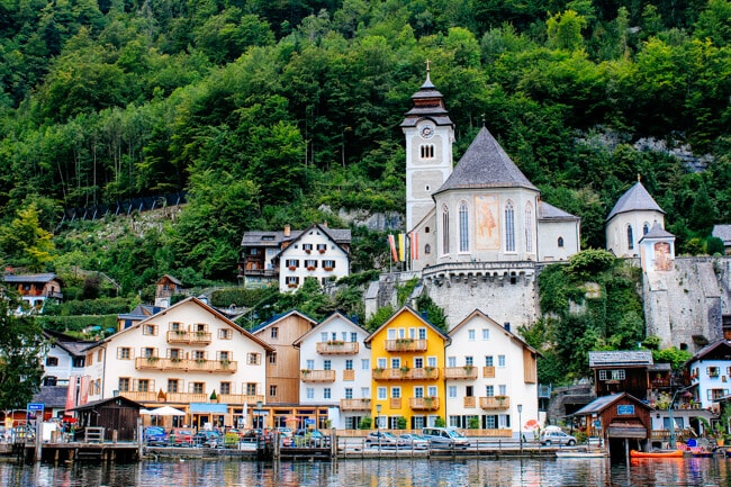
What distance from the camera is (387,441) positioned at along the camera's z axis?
181 feet

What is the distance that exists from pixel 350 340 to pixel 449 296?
947 centimetres

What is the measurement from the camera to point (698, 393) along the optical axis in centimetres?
6375

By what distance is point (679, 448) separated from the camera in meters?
57.9

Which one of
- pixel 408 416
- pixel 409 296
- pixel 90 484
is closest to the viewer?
pixel 90 484

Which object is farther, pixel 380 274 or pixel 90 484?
pixel 380 274

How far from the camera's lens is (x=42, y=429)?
51.2 m

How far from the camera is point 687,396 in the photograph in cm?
6419

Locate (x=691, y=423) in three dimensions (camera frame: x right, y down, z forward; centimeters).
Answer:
(1933, 1069, 6281)

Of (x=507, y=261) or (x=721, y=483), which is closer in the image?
(x=721, y=483)

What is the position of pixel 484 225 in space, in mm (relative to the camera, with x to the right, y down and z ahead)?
(8258, -1252, 73625)

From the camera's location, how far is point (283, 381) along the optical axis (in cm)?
6925

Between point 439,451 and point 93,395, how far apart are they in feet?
76.0

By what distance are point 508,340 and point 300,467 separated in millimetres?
19389

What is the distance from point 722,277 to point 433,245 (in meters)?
20.9

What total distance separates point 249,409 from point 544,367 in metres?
19.2

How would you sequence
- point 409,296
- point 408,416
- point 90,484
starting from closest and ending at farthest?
point 90,484, point 408,416, point 409,296

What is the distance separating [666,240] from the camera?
2763 inches

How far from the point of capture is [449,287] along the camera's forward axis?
7294cm

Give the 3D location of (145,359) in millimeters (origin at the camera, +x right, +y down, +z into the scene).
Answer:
(-13251, 6981, 63750)

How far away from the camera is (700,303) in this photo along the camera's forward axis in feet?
228

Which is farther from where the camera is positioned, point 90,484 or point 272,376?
point 272,376

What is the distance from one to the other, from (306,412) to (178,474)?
22.2m
